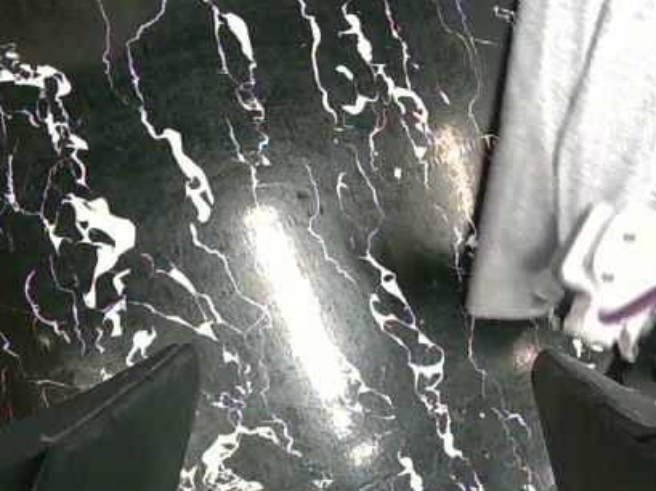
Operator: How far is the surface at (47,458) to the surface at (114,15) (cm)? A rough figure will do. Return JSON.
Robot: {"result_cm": 30}
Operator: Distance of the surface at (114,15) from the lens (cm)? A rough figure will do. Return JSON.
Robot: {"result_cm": 34}
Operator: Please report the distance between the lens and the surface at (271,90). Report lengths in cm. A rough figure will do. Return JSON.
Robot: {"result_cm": 37}
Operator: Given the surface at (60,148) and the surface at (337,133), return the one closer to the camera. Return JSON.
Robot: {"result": "surface at (60,148)"}
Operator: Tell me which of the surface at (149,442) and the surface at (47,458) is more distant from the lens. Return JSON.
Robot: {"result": "surface at (149,442)"}
